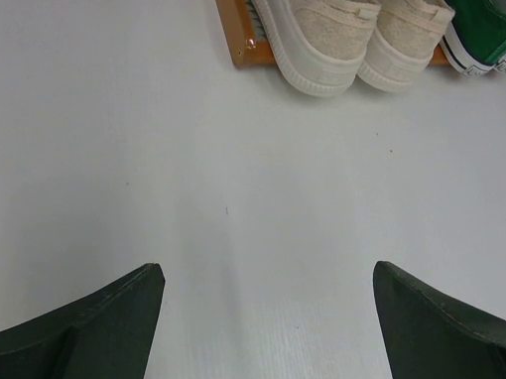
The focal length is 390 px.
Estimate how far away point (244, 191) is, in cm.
35.2
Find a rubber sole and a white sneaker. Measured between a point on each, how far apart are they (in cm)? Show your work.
Rubber sole: pixel (316, 73), depth ≈ 35.1 cm
White sneaker: pixel (319, 28), depth ≈ 32.4 cm
Gap in the image plane ≈ 2.8 cm
Depth gap = 35.1 - 32.4 = 2.7 cm
Distance = √(gap in the image plane² + depth gap²) = √(2.8² + 2.7²) = 3.9 cm
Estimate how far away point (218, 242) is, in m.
0.33
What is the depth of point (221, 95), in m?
0.37
